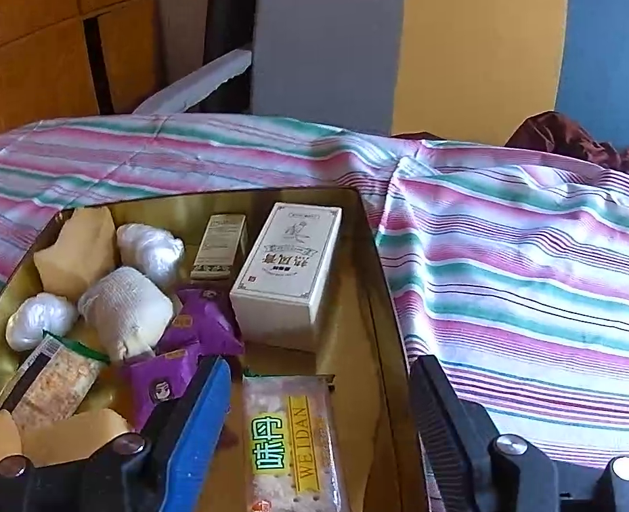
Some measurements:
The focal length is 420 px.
camera range to the spot at column 616, row 378 ... 246 mm.
the spot at column 392, row 53 depth from viewpoint ... 868 mm.
farther from viewpoint the spot at column 242, row 81 vs the spot at column 153, row 426 ... The spot at column 242, row 81.
